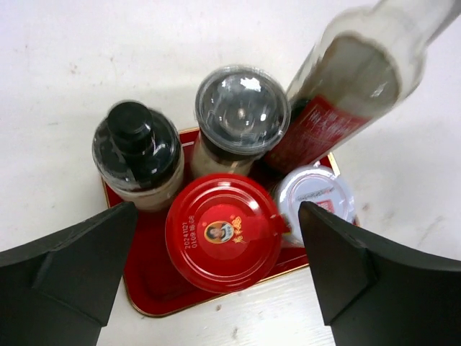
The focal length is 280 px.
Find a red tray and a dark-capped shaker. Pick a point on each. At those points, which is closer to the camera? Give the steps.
Red tray: pixel (148, 291), depth: about 26.3 cm
Dark-capped shaker: pixel (241, 115), depth: about 17.8 cm
Compare the depths: 17.8 < 26.3
Closer: dark-capped shaker
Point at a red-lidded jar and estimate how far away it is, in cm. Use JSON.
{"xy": [224, 232], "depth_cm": 15.5}
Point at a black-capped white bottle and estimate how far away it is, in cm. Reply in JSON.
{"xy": [136, 155], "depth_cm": 17.4}
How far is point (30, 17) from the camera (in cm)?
32.1
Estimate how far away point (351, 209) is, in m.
0.21
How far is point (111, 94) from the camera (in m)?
0.31
